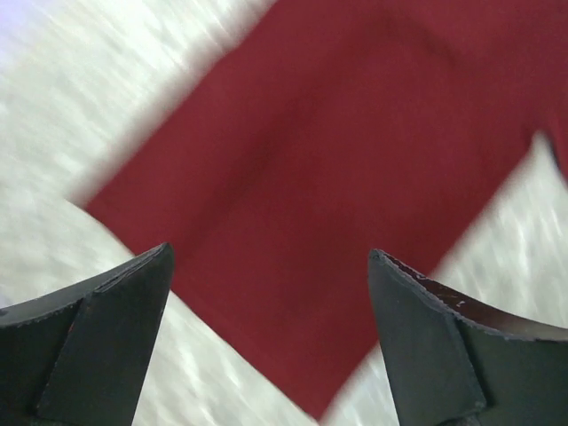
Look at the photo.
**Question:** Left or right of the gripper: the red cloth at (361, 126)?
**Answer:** Right

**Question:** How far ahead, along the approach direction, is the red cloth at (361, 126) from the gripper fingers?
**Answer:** About 22.6 centimetres

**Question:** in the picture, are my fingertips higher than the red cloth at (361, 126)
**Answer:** No

